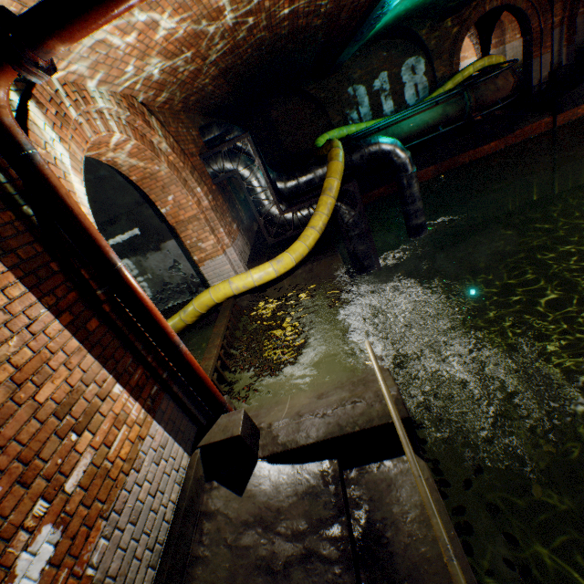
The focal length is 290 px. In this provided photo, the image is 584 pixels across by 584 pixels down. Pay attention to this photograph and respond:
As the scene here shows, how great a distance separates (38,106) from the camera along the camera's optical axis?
2676 millimetres

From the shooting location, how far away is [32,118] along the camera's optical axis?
101 inches

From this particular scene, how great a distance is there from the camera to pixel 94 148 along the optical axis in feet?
13.8

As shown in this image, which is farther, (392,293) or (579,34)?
(579,34)

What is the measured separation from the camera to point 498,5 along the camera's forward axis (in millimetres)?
12484

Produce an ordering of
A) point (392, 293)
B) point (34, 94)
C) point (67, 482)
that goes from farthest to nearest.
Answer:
point (392, 293) > point (34, 94) > point (67, 482)

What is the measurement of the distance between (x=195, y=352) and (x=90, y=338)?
4.41 m

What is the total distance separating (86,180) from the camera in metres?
5.80

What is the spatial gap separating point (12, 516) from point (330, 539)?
2.30 metres

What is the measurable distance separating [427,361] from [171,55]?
10.3 metres

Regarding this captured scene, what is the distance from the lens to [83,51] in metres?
2.97

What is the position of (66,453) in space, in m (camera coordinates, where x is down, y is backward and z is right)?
(1.11, -2.00, -1.55)

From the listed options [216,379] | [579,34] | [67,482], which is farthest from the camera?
[579,34]

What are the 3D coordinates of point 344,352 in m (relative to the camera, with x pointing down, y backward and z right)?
(0.97, -4.68, 0.84)

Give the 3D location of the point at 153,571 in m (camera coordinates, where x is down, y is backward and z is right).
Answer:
(2.21, -2.30, -1.09)

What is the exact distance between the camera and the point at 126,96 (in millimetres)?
4344

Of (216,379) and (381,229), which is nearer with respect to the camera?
(216,379)

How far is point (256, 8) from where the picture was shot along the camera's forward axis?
14.2 feet

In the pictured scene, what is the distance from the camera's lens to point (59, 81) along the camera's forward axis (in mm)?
3066

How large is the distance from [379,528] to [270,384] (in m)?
2.48

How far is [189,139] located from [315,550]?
25.2 feet

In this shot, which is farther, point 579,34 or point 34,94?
point 579,34

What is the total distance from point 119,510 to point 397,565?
2217 mm
